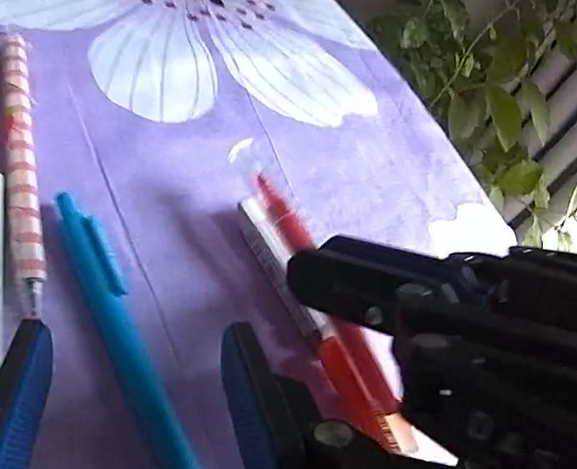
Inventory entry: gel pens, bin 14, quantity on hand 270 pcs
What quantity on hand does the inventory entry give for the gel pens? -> 270 pcs
How far away does the spot at column 128, row 189 sit from the point where this was shot? -> 7.1 inches
How far does the blue pen @ column 141, row 380 sit from the spot at column 29, row 219? -> 2.5 inches
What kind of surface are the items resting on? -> A purple floral cloth
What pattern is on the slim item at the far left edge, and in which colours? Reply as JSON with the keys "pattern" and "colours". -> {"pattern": "stripes", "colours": ["red", "white"]}
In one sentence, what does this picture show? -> Several pens and pen-like items lie on a purple cloth with white flowers, with black gripper parts in the foreground and green leaves at the upper right.
Between the spot at column 176, row 158 and the spot at column 343, row 389, which is nearer the lens? -> The spot at column 343, row 389
In this picture, how far from the camera is the blue pen @ column 141, row 380? -> 5.5 inches
